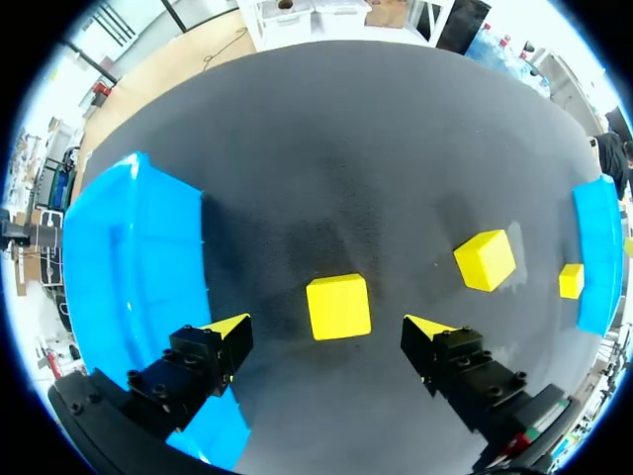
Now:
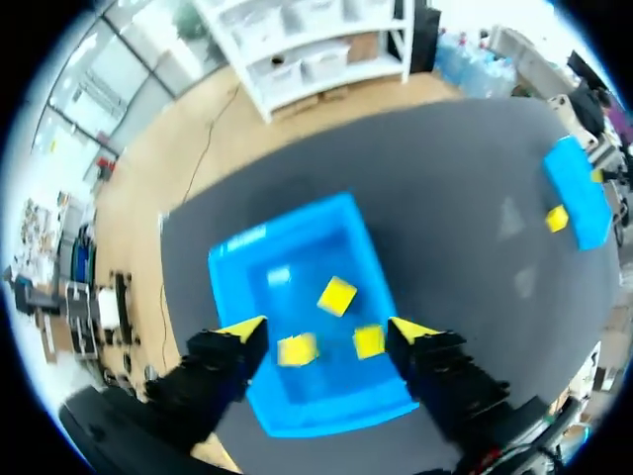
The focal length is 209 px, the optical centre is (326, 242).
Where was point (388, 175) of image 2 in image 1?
[297, 120]
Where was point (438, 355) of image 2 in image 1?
on the gripper
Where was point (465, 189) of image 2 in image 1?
[447, 179]
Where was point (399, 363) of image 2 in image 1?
on the gripper
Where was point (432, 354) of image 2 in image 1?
on the gripper
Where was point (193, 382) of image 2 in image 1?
on the gripper
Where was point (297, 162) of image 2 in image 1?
[190, 98]
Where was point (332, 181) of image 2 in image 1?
[213, 124]
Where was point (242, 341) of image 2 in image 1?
on the gripper
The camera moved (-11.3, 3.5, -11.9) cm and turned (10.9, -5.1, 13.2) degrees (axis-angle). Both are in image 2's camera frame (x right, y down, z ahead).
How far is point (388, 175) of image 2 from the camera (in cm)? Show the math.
In image 1: (297, 120)
Lens distortion: too large to triangulate
Depth by eye ≈ 27.4 cm
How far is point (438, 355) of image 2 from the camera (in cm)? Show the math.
In image 1: it moves with the camera, so can't triangulate
Depth by eye ≈ 7.1 cm
